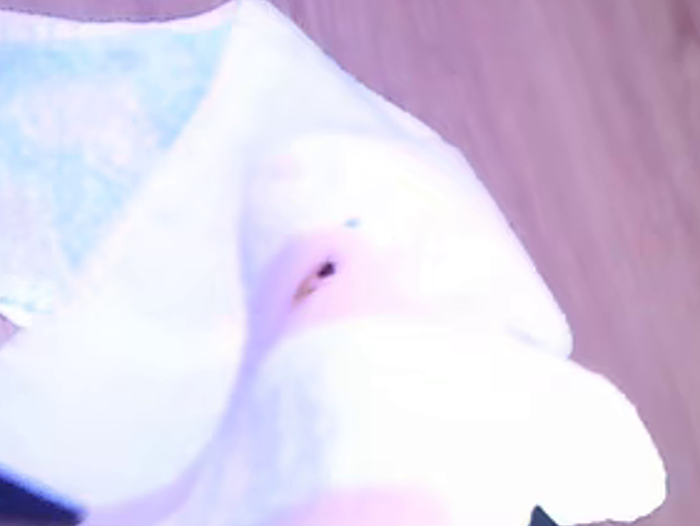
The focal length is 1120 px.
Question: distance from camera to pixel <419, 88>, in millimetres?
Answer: about 377 mm

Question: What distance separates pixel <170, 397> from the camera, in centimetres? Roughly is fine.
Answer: about 29 cm

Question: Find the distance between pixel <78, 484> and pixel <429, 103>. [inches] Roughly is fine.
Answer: about 7 in

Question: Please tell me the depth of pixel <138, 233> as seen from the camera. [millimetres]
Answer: about 315 mm

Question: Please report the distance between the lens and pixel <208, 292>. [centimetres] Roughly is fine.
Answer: about 31 cm

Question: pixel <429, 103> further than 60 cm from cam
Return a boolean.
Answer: false

